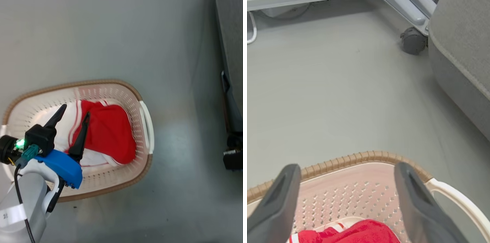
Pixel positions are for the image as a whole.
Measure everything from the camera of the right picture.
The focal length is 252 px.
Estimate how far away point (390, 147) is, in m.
0.468
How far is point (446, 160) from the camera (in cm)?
47.6
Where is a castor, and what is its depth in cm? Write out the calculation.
Pixel: (412, 40)
Opposite edges: (401, 34), (423, 50)
Size in pixels = sqrt((423 - 401)^2 + (50 - 34)^2) = 27 px
Actual size: about 6.6 cm
Distance from the camera = focal length * actual size / size in pixels = 252 * 6.6 / 27 = 61.6 cm
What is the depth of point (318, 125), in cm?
46.4
